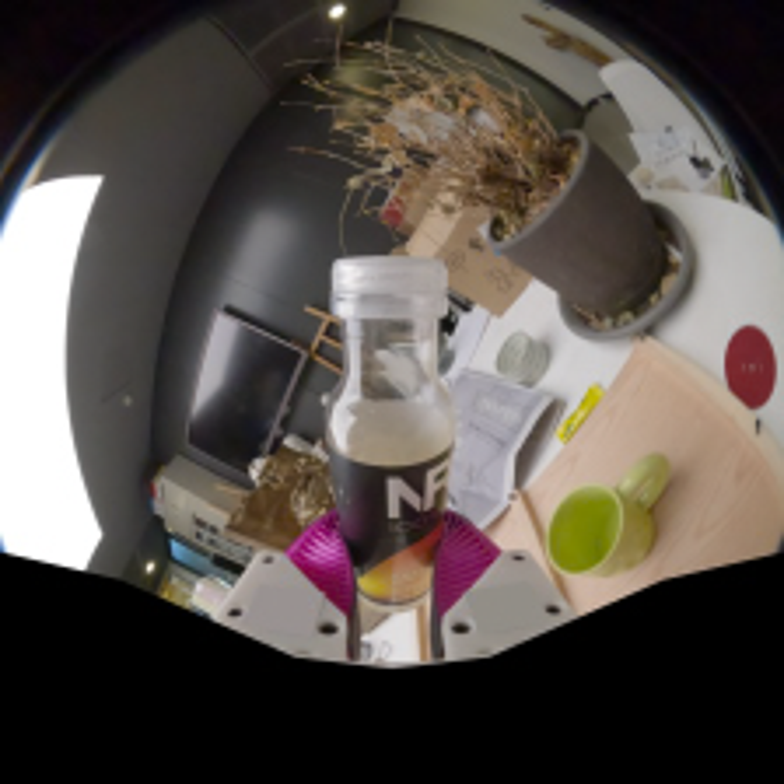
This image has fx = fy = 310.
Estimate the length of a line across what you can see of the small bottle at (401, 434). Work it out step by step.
Actual span ≈ 4.2 cm
Endpoints: (327, 434), (453, 434)
Span in the image = 453 − 327 = 126 px
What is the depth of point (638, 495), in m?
0.191
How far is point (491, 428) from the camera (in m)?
0.520
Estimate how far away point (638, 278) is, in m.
0.252
